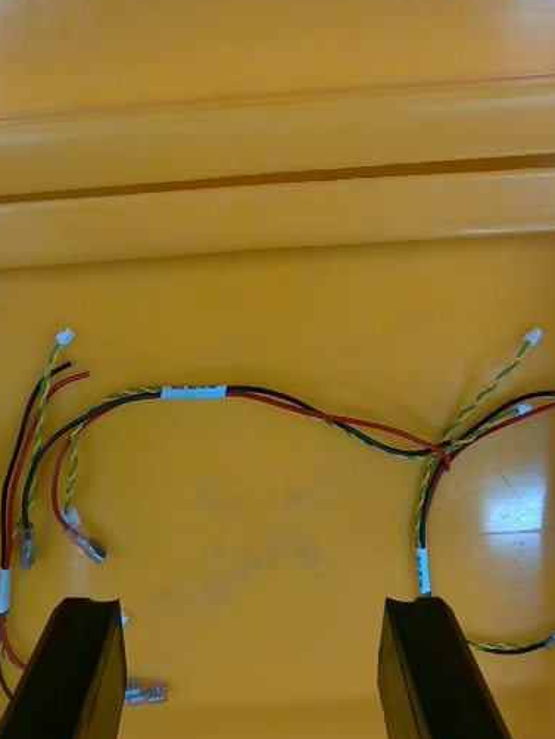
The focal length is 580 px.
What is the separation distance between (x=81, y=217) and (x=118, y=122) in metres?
0.023

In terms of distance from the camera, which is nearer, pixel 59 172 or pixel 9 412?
pixel 59 172

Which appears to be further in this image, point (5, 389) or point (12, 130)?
point (5, 389)

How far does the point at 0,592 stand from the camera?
246mm

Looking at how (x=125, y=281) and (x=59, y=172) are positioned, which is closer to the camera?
(x=59, y=172)

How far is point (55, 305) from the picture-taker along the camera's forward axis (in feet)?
0.667

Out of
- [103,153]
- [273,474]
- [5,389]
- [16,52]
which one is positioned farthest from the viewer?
[273,474]

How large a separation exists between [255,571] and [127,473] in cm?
7.1

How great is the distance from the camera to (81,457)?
22.7cm

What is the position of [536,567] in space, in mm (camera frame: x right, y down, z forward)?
(113, 86, 262)

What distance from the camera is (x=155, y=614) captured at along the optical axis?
25.9cm

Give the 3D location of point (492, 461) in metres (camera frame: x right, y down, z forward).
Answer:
(0.086, 0.037, 0.239)

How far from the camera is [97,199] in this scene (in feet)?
0.425

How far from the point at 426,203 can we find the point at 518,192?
22 mm

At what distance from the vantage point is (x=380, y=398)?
22.5 cm

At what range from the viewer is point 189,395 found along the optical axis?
22.0cm

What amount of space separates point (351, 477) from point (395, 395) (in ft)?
0.129

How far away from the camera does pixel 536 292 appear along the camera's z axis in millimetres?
212

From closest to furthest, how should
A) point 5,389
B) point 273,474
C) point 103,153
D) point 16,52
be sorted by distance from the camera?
point 103,153, point 16,52, point 5,389, point 273,474

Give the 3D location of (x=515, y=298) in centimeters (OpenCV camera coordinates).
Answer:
(8.6, -2.6, 21.2)

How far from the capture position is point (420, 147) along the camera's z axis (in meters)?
0.129

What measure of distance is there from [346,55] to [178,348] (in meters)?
0.113

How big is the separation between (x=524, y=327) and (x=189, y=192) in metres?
0.143
